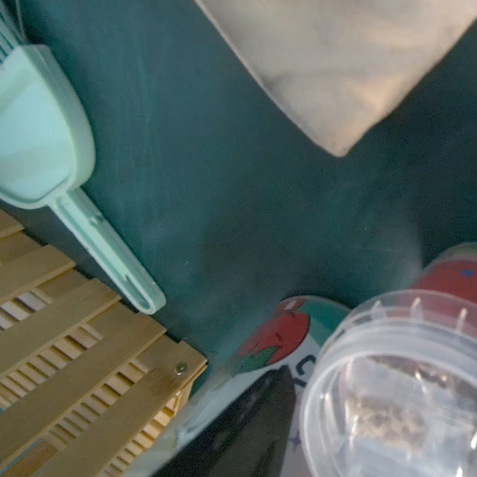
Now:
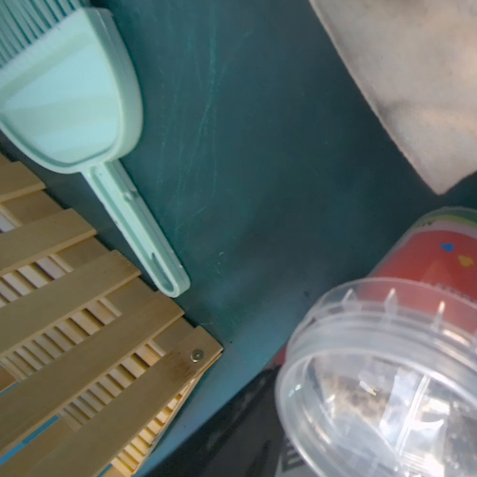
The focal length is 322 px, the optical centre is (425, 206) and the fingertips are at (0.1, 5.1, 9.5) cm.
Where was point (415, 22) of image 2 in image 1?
[288, 0]
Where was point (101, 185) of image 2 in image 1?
[68, 214]
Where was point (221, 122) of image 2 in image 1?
[161, 134]
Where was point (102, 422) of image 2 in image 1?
[88, 440]
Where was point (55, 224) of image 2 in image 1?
[33, 260]
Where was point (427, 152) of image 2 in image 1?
[313, 116]
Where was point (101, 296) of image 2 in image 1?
[83, 322]
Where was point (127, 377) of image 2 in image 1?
[111, 395]
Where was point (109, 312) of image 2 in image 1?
[91, 336]
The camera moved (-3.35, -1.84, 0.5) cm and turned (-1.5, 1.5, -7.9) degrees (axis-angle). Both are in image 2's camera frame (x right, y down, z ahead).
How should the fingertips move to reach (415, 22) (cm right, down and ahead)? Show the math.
In image 1: (288, 0)
Lens distortion: small
With the camera's turn undone = (288, 0) rotated by (1.5, -1.5, 7.9) degrees = (307, -32)
Shift in x = 307 − 415 = -108 px
Pixels from centre = 307 − 425 = -118 px
Depth = (focal length × move right − pixels from centre × move ahead) ÷ shift = (322 × (-3.35) − (-118) × 0.5) ÷ (-108) = (-1078.7 − (-59)) ÷ (-108) = -1019.7 ÷ (-108) = 9.4 cm
Right of the camera ≈ -0.3 cm
Down from the camera ≈ -5.0 cm
Offset = (right, down, depth) − fingertips = (-0.3, -5.0, 9.4) − (0.1, 5.1, 9.5) = (-0.4, -10.1, -0.1) cm
Between the fingers? no
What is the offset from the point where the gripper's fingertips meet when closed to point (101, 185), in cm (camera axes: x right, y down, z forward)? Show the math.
In image 1: (68, 214)
Lens distortion: small
With the camera's turn undone = (68, 214) rotated by (1.5, -1.5, 7.9) degrees = (51, 154)
Shift in x = 51 − 101 = -50 px
Pixels from centre = 51 − 425 = -374 px
Depth = (focal length × move right − pixels from centre × move ahead) ÷ shift = (322 × (-3.35) − (-374) × 0.5) ÷ (-50) = (-1078.7 − (-187)) ÷ (-50) = -891.7 ÷ (-50) = 17.8 cm
Right of the camera ≈ -18.0 cm
Down from the camera ≈ -1.0 cm
Offset = (right, down, depth) − fingertips = (-18.0, -1.0, 17.8) − (0.1, 5.1, 9.5) = (-18.1, -6.1, 8.3) cm
Between the fingers? no
